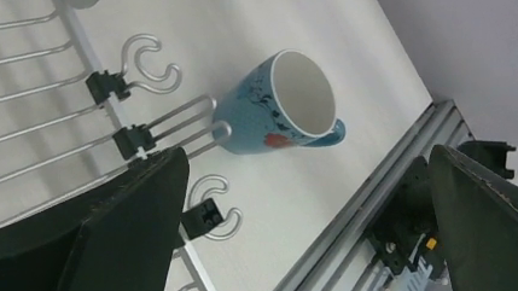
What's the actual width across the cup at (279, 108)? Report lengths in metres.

0.10 metres.

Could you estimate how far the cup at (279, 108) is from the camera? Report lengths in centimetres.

38 centimetres.

